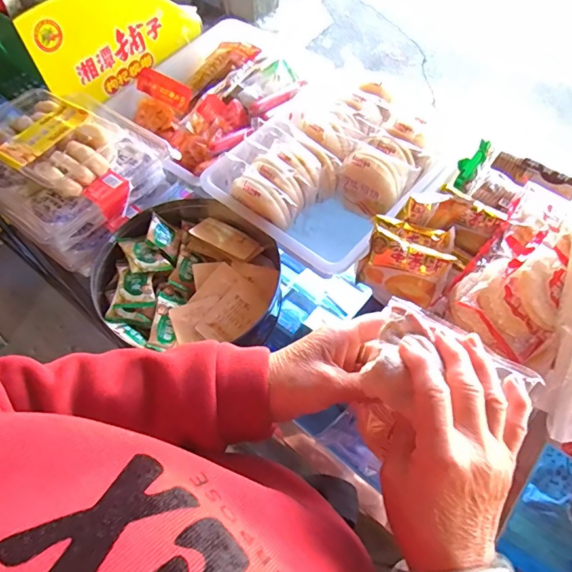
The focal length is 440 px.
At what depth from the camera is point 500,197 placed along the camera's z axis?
0.544m

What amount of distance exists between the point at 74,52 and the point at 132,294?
1.250ft

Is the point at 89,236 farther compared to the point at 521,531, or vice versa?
the point at 521,531

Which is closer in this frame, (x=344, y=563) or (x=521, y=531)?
(x=344, y=563)

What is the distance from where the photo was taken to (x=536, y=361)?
475 millimetres

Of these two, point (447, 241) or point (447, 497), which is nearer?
point (447, 497)

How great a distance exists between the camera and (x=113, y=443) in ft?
0.711

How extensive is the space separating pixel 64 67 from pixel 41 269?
0.869 metres

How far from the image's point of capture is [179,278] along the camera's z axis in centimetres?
55.5

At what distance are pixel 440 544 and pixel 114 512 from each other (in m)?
0.183

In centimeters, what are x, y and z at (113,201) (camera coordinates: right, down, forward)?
(-21.6, -10.5, 54.0)

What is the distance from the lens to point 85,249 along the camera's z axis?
0.571 meters

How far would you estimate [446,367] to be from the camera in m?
0.293

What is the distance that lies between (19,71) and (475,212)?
2.875ft

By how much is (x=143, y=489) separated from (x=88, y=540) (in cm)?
3.4

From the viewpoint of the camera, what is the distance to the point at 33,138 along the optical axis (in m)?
0.528

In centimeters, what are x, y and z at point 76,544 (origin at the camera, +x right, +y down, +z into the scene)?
(-8.0, 9.8, 16.5)

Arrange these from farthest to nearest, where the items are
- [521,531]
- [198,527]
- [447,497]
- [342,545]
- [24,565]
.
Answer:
1. [521,531]
2. [342,545]
3. [447,497]
4. [198,527]
5. [24,565]

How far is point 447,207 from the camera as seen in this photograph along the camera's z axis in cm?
51.6

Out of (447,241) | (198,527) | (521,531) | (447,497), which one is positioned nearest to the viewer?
(198,527)

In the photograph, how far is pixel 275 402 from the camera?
314 mm

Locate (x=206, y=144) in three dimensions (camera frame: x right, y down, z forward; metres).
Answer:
(-0.118, -0.209, 0.642)

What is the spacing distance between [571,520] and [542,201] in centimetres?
41.8
